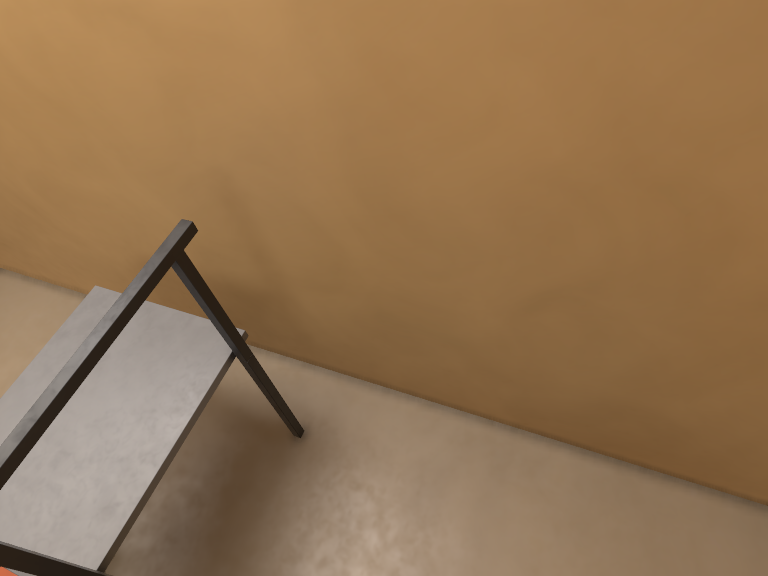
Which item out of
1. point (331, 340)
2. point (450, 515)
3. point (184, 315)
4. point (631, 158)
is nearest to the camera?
point (631, 158)

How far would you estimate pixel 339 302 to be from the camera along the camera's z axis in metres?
1.56

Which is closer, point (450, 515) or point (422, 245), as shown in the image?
point (422, 245)

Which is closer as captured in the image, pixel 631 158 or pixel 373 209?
pixel 631 158

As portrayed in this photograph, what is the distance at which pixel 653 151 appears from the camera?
80.2 centimetres

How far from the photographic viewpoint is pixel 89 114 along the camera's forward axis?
1.28 m

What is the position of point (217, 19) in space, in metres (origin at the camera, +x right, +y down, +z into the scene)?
(-0.285, -0.459, 0.916)

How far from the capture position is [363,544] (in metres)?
1.64

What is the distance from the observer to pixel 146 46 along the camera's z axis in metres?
1.03

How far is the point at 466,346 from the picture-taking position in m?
1.48

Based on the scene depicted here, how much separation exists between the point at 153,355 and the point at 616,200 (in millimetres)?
1200

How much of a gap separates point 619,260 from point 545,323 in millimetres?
290

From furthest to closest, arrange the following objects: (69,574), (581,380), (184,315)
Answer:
1. (184,315)
2. (581,380)
3. (69,574)

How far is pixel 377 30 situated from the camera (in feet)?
2.68

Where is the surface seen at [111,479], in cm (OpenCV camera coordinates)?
(-63.8, 44.8, 125.4)

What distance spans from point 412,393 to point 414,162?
42.33 inches

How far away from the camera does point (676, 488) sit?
160.9 centimetres

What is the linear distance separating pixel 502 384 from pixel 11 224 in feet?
6.35

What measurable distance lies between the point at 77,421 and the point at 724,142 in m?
1.50

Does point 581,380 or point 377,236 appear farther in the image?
point 581,380

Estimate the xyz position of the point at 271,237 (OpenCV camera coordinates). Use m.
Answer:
(-0.297, -0.133, 1.416)

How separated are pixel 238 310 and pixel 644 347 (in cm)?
130.2

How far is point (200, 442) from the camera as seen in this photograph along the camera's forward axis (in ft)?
6.27
